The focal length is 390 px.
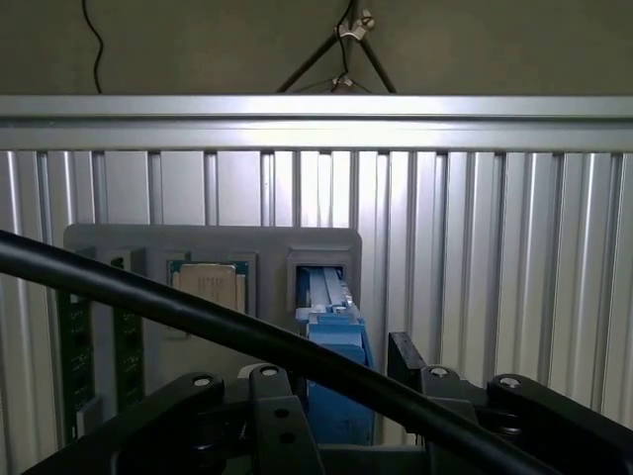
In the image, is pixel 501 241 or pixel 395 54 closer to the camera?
pixel 501 241

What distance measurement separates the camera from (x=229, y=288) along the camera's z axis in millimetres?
253

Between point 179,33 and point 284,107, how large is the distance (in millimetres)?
1022

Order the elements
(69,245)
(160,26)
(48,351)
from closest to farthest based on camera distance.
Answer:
(69,245) < (48,351) < (160,26)

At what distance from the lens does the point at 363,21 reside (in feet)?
2.300

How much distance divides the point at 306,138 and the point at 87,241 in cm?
16.5

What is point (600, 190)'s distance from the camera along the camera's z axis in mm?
270

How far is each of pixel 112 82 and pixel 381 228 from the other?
1115mm

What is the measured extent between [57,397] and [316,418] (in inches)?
10.65

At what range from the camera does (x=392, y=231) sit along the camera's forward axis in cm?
27.2

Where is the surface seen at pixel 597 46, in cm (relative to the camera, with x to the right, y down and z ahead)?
(80.7, -56.1, 110.4)

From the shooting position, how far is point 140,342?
26.9 cm

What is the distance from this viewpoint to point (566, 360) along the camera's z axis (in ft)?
0.918

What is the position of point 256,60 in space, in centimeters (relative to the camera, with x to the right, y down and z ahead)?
(-16.7, -50.6, 108.4)

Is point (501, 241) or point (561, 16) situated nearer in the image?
point (501, 241)

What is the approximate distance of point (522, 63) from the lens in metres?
1.106

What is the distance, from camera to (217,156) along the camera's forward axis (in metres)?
0.270

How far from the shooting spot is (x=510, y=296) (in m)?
0.276

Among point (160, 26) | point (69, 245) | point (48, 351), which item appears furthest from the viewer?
point (160, 26)

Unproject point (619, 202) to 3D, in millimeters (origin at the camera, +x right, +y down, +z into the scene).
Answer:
(213, -28, 270)

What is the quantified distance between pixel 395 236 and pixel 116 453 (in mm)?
225

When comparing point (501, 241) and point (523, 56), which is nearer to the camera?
point (501, 241)

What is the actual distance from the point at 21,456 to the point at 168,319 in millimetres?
331
